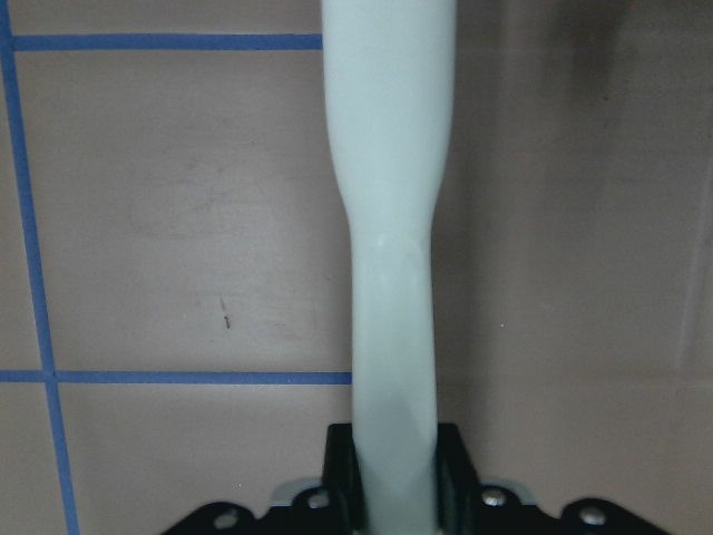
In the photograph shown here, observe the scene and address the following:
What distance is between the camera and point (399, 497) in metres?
0.139

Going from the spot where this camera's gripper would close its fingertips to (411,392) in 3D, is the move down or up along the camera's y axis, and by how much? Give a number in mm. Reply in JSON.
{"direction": "up", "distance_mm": 23}

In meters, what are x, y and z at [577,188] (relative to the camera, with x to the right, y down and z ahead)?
(0.152, -0.056, 0.361)

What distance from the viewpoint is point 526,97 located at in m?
0.348

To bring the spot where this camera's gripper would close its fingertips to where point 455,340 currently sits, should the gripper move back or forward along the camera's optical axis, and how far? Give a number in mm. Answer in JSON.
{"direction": "forward", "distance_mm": 226}

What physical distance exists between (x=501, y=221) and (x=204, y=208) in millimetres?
211

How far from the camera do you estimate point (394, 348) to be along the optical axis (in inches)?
5.65

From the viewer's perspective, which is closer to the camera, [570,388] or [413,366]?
[413,366]

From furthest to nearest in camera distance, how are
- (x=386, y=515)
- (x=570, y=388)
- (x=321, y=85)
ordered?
(x=570, y=388) > (x=321, y=85) > (x=386, y=515)

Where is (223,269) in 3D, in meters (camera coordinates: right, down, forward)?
(-0.099, 0.000, 0.376)

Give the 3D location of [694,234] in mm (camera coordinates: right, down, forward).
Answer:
(238, -25, 367)

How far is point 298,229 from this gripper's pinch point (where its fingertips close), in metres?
0.233

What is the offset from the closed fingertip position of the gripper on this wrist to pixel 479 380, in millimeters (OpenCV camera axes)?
(79, 27, 234)

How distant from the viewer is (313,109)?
35.1cm

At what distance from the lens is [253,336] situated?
387 millimetres

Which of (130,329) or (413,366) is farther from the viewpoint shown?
(130,329)

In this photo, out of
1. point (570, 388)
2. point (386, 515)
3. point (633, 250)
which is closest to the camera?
point (386, 515)

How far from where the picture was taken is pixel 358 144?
0.481 ft

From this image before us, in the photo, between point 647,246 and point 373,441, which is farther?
point 647,246

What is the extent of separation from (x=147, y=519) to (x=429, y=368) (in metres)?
0.383

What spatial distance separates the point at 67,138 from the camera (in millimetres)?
356

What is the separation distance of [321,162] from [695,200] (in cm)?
26.3

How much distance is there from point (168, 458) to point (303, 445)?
4.27 inches

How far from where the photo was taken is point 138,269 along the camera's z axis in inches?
14.83

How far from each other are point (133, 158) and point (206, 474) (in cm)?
25.0

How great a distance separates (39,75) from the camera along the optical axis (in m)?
0.347

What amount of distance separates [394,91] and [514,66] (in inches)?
9.33
